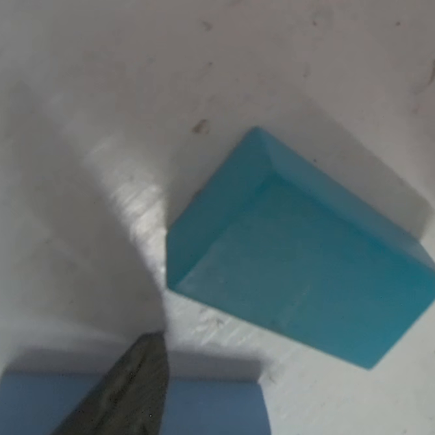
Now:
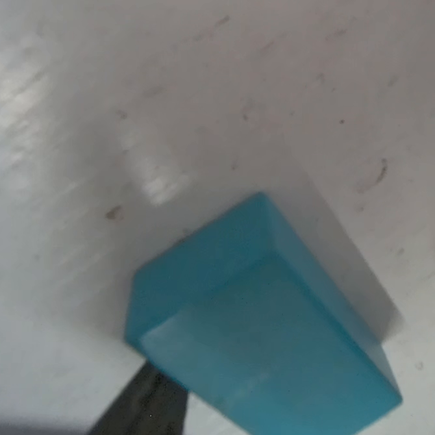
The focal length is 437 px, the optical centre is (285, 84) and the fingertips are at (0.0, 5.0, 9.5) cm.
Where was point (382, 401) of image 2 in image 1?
[429, 288]
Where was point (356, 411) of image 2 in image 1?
[405, 305]
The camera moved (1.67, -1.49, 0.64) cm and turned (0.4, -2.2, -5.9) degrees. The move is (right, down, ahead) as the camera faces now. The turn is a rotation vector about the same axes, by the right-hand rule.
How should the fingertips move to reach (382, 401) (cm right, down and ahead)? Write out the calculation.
Same point in image 1: (429, 288)
Lens distortion: small
Without the rotation = (429, 288) rotated by (-0.4, 2.2, 5.9) degrees = (426, 309)
Parallax in y = 309 - 401 = -92 px
Pixels from centre = 309 - 84 = 225 px
Depth = (focal length * move down - pixels from centre * move ahead) / parallax = (437 * (-1.49) - 225 * 0.64) / (-92) = (-651.13 - 144) / (-92) = -795.13 / (-92) = 8.6 cm
Right of the camera ~ 1.9 cm
Down from the camera ~ 5.9 cm
Offset = (right, down, depth) - fingertips = (1.9, 5.9, 8.6) - (0.0, 5.0, 9.5) = (1.9, 0.9, -0.9) cm
Between the fingers? yes
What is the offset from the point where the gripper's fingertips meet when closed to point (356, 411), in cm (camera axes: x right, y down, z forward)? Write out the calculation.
Same point in image 1: (405, 305)
Lens distortion: small
Without the rotation = (405, 305) rotated by (-0.4, 2.2, 5.9) degrees = (400, 323)
Parallax in y = 323 - 411 = -88 px
Pixels from centre = 323 - 84 = 239 px
Depth = (focal length * move down - pixels from centre * move ahead) / parallax = (437 * (-1.49) - 239 * 0.64) / (-88) = (-651.13 - 152.96) / (-88) = -804.09 / (-88) = 9.1 cm
Right of the camera ~ 1.5 cm
Down from the camera ~ 6.4 cm
Offset = (right, down, depth) - fingertips = (1.5, 6.4, 9.1) - (0.0, 5.0, 9.5) = (1.5, 1.4, -0.4) cm
Between the fingers? maybe
